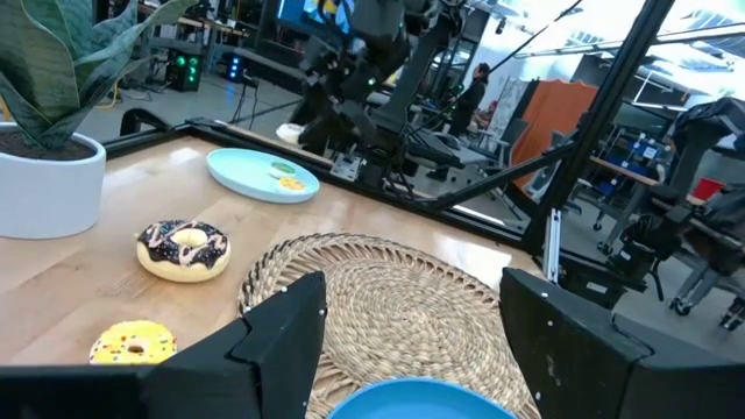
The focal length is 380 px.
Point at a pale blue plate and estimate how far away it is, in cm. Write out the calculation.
Position in the image: (239, 167)
Edges: (207, 162), (318, 190)
Size in the image = sqrt((318 - 207)^2 + (190 - 162)^2) = 114 px
Physical size: about 17.8 cm
Distance from the camera = focal length * physical size / size in the image = 380 * 17.8 / 114 = 59.3 cm
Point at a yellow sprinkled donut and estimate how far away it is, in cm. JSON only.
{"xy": [137, 342], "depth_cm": 25.6}
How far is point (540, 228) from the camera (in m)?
0.767
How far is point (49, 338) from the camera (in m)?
0.257
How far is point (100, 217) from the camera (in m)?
0.396
